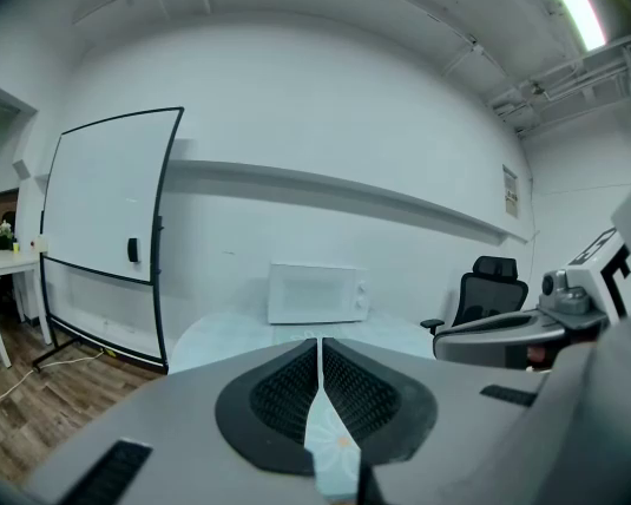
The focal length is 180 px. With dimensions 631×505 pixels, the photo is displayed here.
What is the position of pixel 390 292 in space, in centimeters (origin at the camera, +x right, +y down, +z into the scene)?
(54.1, 28.4, 120.6)

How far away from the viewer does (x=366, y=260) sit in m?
1.156

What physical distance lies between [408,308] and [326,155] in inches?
48.07

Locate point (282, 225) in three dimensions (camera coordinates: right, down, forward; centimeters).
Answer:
(-19.8, -16.0, 105.3)

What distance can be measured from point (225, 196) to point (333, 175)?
0.645 metres

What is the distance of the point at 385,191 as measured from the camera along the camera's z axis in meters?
1.044

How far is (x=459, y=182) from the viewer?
44.26 inches

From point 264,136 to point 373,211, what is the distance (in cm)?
81.2

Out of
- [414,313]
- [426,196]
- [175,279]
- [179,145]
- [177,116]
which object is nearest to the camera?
[177,116]

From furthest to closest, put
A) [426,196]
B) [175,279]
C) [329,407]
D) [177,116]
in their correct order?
[426,196] → [175,279] → [177,116] → [329,407]

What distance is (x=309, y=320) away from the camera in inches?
28.05

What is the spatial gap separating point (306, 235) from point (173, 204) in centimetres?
86.3

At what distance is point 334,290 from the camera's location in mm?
733

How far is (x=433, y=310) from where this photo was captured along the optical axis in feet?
4.289

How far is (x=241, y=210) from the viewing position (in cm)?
100.6

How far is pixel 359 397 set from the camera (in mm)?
70

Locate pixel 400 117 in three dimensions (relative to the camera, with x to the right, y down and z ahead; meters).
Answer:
(0.595, -0.949, 1.003)

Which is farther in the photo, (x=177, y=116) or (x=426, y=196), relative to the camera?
(x=426, y=196)

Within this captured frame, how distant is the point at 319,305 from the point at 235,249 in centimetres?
62.2

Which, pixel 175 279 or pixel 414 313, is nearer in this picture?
pixel 175 279

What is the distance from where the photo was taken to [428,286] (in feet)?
4.173

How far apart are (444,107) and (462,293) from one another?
1.579 meters

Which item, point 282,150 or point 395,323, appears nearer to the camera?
point 395,323
